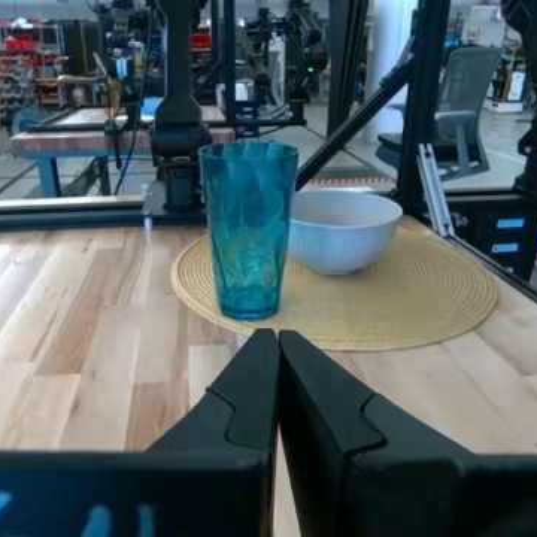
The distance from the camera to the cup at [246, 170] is 0.408 meters.
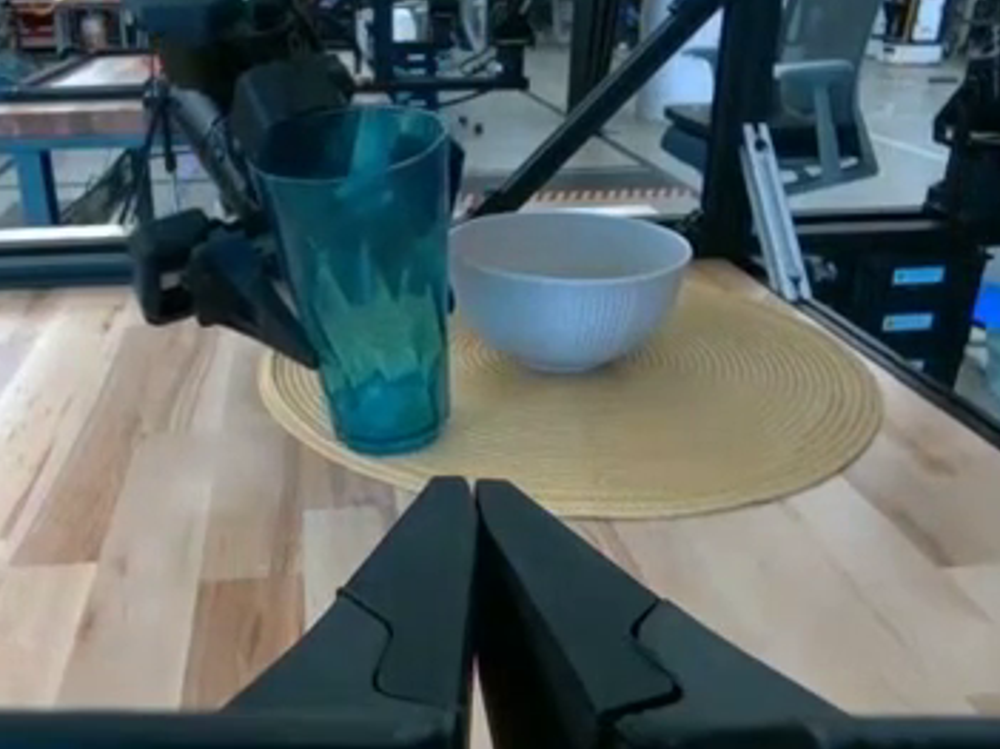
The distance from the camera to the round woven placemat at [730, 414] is 0.525 meters.
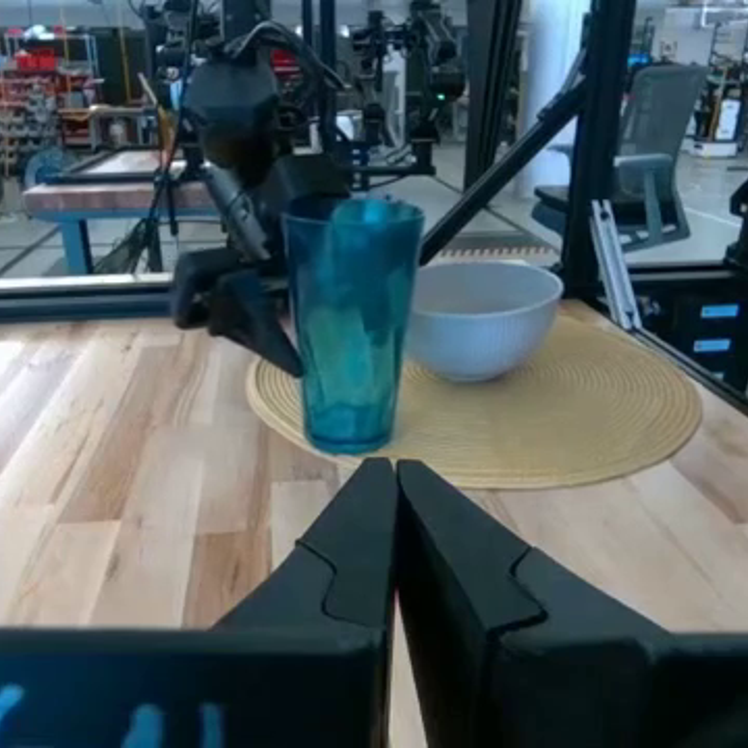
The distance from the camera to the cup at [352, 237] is 0.408 meters.
